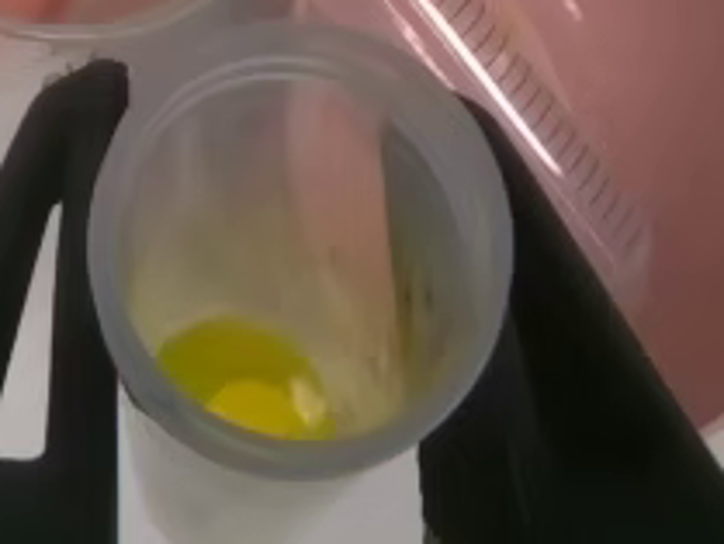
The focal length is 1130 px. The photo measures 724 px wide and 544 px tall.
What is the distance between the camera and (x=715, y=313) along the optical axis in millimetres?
279

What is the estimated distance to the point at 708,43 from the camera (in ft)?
0.966

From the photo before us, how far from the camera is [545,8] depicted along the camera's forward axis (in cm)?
30.1

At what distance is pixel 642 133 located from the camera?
0.306 metres

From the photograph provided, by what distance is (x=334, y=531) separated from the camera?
11.69 inches
